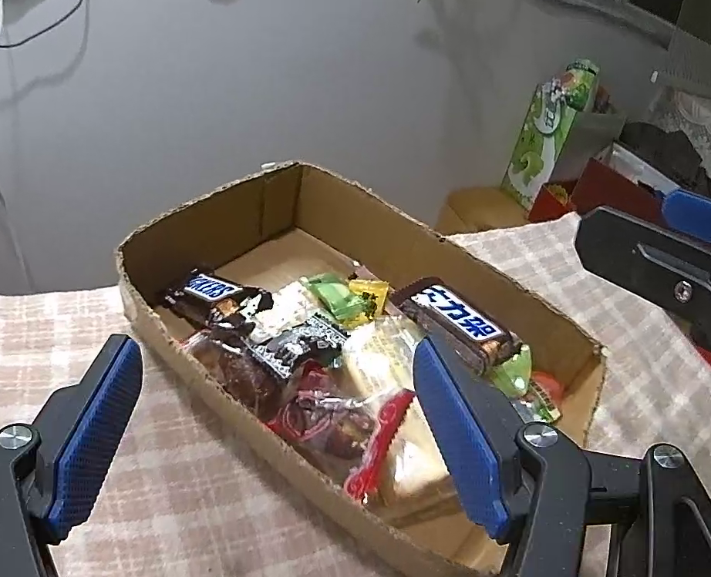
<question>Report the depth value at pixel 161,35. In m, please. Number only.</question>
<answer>0.509</answer>
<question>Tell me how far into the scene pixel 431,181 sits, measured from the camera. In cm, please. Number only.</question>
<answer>89.7</answer>
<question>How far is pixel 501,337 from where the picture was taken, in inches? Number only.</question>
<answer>9.7</answer>
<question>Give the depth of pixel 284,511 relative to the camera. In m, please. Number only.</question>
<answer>0.224</answer>
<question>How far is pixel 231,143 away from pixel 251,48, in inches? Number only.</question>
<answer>6.0</answer>
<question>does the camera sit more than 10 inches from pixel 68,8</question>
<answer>Yes</answer>
